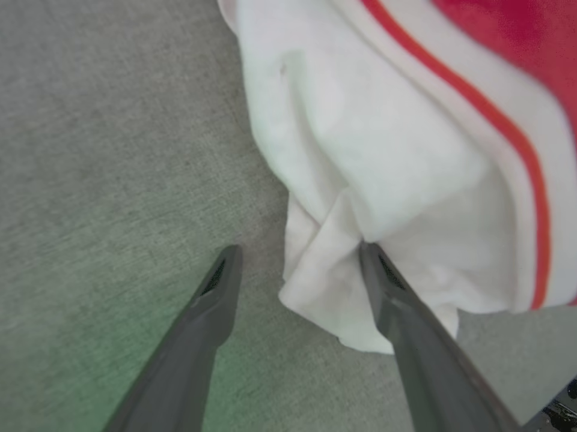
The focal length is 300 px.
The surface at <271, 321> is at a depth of 0.104 m.
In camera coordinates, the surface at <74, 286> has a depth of 0.093 m.
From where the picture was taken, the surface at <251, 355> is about 0.102 m away.
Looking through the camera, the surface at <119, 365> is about 0.095 m away.
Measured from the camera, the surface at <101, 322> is 0.094 m away.
